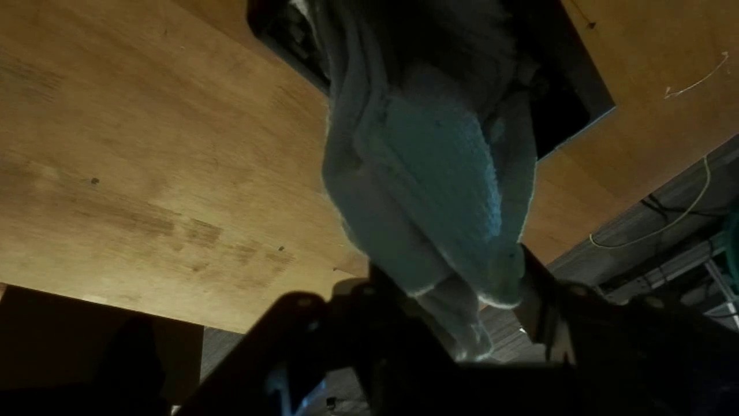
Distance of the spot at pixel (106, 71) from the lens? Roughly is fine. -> 262mm.
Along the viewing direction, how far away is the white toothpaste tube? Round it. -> No white toothpaste tube in view.
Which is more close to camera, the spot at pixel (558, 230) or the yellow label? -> Not in view.
